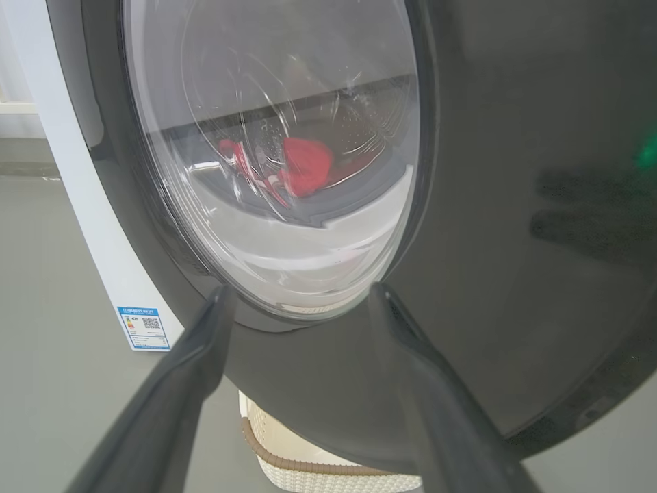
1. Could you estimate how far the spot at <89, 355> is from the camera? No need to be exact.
24 in
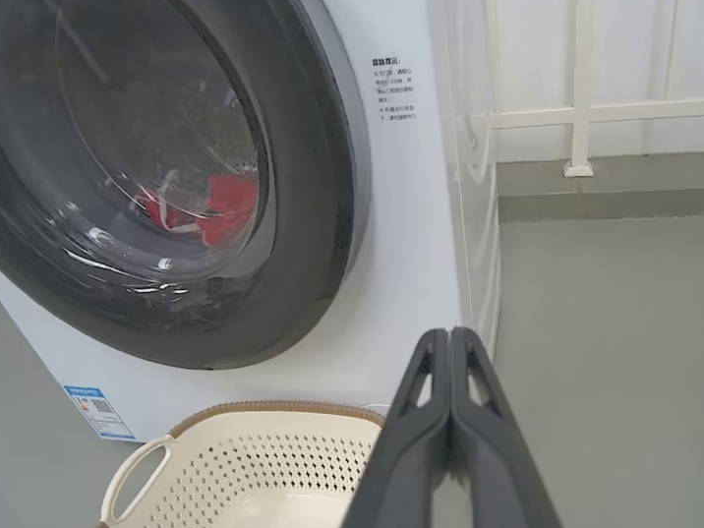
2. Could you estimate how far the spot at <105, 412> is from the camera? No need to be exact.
30 in
